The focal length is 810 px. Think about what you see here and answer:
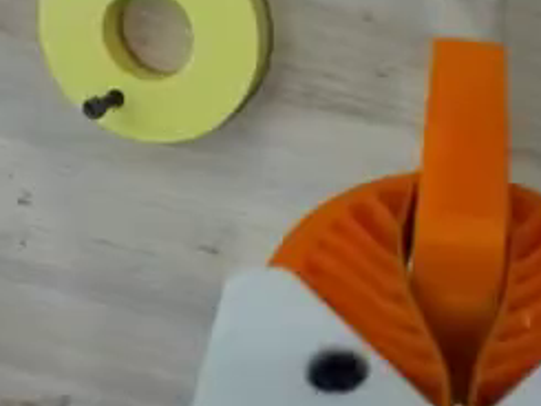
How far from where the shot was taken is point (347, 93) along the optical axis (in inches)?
13.08

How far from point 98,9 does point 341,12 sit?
9.4 centimetres

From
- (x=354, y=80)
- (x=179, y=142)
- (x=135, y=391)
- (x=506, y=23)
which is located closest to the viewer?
(x=506, y=23)

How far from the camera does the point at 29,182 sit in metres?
0.384

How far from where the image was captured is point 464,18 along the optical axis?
1.011ft

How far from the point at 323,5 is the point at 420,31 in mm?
40

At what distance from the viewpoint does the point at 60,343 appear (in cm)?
41.2

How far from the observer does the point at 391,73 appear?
1.064ft

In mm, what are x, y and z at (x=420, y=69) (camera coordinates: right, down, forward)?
(60, -54, 321)

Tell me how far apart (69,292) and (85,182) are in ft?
0.184

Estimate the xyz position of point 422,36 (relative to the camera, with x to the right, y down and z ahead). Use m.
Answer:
(0.060, -0.067, 0.315)

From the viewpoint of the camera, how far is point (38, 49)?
1.180 feet

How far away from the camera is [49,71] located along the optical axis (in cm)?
36.2

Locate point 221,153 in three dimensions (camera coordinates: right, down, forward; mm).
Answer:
(-20, -22, 356)

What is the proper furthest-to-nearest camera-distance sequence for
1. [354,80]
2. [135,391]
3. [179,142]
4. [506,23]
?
1. [135,391]
2. [179,142]
3. [354,80]
4. [506,23]

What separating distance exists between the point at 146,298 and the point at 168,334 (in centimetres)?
2.0

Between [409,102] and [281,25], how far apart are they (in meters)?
0.061

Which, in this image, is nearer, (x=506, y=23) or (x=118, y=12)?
(x=506, y=23)

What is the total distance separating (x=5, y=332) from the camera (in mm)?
417

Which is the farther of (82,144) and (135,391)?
(135,391)

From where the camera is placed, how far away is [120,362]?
1.340ft

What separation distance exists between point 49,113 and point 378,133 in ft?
0.465

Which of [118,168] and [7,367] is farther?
[7,367]
